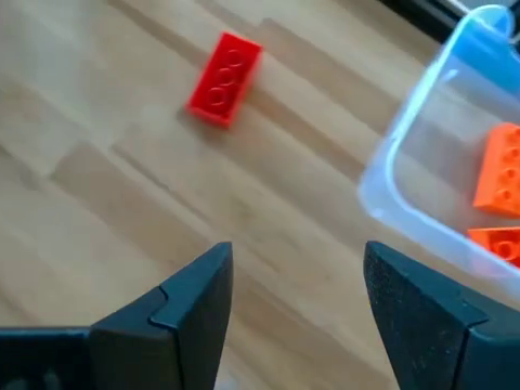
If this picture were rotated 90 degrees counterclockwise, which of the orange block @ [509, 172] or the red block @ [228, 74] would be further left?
The red block.
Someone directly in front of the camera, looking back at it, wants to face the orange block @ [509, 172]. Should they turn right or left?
Left.
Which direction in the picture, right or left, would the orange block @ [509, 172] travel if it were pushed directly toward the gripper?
Left.
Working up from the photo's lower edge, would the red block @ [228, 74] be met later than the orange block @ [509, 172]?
Yes.
